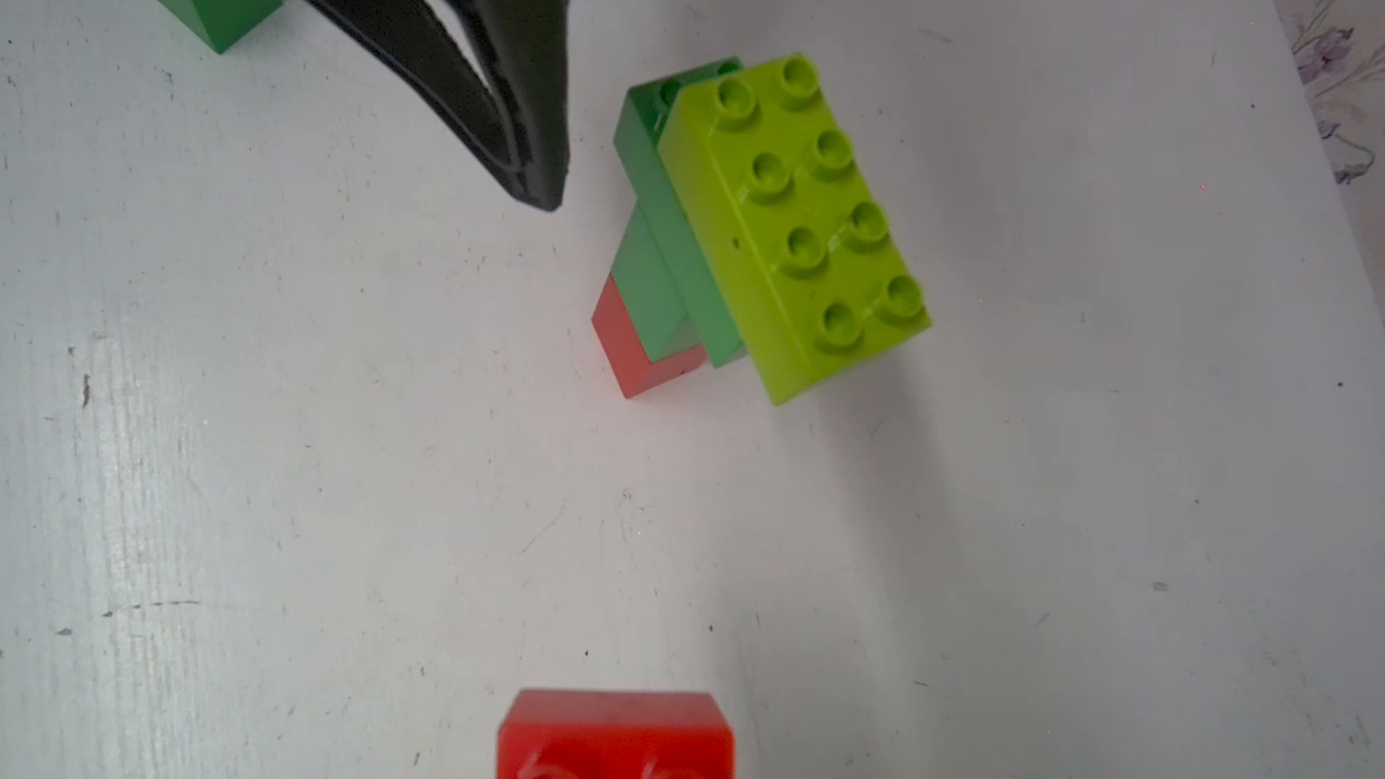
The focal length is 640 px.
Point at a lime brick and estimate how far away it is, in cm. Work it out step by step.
Position in the image: (789, 223)
Opposite edges: (719, 78), (854, 362)
Size in the image = sqrt((854 - 719)**2 + (362 - 78)**2) = 314 px
Actual size ~ 6.2 cm
Depth = focal length * actual size / size in the image = 640 * 6.2 / 314 = 12.6 cm
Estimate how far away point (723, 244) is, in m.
0.14
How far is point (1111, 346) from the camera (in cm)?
29.5
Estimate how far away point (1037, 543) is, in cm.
26.9
